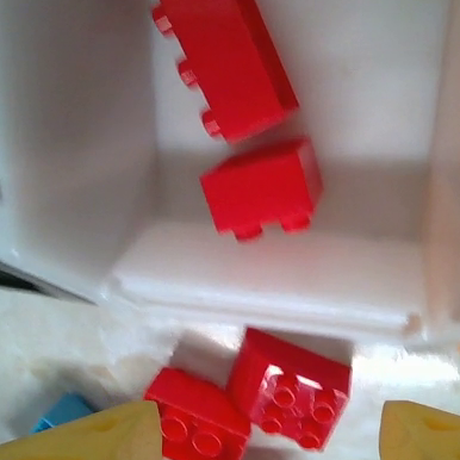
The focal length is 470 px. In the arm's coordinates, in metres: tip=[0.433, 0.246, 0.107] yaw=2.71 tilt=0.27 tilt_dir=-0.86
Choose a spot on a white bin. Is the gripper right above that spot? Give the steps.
White bin: pixel (267, 284)
Spot straight below the gripper: (310, 310)
Offset right in the image ≈ -0.014 m
Offset up in the image ≈ 0.006 m
Image right, in the arm's axes = (cos(yaw), sin(yaw)) = (cos(2.71), sin(2.71)) = (-0.908, 0.418)
Image up, in the arm's axes = (-sin(yaw), cos(yaw)) = (-0.418, -0.908)
Move = offset right × image right + offset up × image up = -0.014 × (-0.908, 0.418) + 0.006 × (-0.418, -0.908) = (0.010, -0.011) m
Goal = tip + move = (0.433, 0.246) + (0.010, -0.011) = (0.443, 0.235) m
Distance to move = √(0.010² + (-0.011)²) = 0.015 m
Lined up (within 0.02 m)? 0.015 < 0.02, so yes
